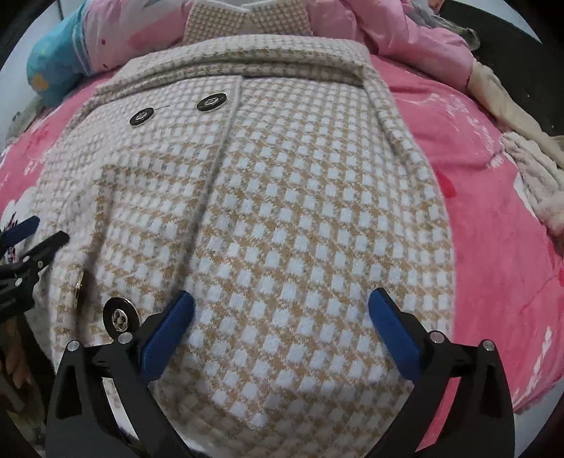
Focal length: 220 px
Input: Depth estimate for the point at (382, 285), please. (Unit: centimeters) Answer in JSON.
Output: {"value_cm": 10.1}
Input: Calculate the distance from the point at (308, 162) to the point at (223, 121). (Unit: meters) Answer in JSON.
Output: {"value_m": 0.072}
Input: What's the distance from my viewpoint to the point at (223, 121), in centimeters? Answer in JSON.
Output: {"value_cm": 14.3}
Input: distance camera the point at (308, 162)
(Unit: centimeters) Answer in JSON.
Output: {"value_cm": 13.3}
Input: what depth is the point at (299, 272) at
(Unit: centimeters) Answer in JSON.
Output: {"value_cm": 10.2}
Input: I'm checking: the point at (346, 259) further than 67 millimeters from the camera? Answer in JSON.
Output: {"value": true}
